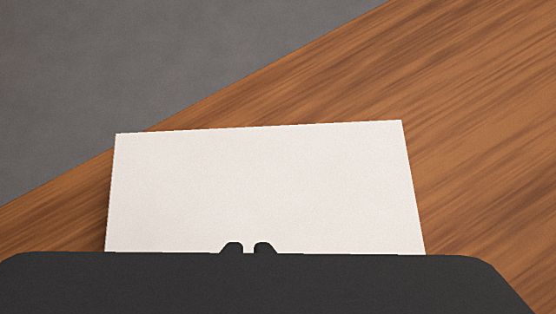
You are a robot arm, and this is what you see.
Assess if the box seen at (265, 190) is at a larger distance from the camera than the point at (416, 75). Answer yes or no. No
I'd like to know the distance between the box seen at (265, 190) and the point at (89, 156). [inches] 32.6in
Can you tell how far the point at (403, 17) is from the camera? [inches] 17.1in
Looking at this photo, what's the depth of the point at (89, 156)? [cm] 105.9cm
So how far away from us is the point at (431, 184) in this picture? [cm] 37.0cm
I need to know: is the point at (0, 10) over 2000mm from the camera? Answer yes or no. No
